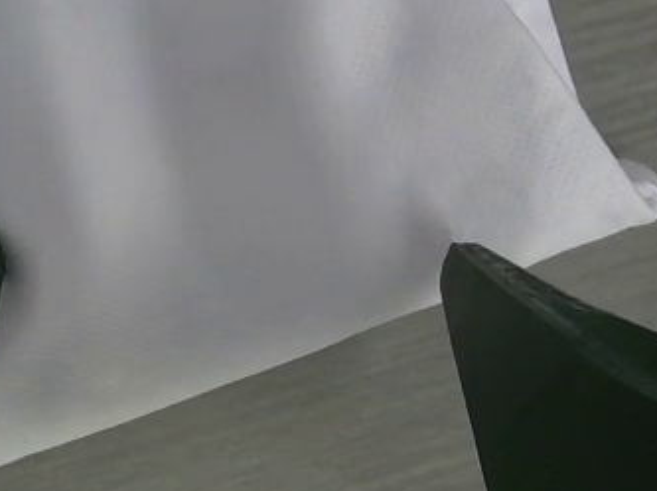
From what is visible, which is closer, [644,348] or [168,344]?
[644,348]

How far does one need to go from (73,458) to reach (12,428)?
16 millimetres

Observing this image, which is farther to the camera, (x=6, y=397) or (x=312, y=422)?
(x=312, y=422)

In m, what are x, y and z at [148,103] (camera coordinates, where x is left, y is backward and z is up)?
(0.034, -0.144, 0.027)

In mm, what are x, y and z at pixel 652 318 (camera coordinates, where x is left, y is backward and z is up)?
(-79, -204, -17)

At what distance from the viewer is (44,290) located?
15.0 cm

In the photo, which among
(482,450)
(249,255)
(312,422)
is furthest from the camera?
(312,422)

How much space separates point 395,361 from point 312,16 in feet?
0.270

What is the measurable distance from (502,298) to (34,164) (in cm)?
8.7

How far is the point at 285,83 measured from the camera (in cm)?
15.0

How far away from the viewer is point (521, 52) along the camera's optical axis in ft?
0.528

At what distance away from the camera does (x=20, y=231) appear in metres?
0.145

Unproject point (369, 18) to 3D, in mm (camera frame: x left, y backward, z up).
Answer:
(-8, -150, 44)

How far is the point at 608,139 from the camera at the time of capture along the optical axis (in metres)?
0.182

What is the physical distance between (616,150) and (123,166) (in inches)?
4.39

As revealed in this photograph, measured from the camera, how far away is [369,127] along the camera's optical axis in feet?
0.518

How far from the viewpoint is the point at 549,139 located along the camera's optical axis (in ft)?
0.554

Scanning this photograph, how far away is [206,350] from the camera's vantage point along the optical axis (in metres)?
0.166

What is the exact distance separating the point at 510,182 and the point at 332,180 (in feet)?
0.130

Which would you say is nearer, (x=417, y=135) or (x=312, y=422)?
(x=417, y=135)

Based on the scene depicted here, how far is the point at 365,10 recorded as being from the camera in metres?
0.149

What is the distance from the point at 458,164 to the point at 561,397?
71 millimetres

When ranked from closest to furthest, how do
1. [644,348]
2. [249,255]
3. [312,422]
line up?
[644,348] → [249,255] → [312,422]
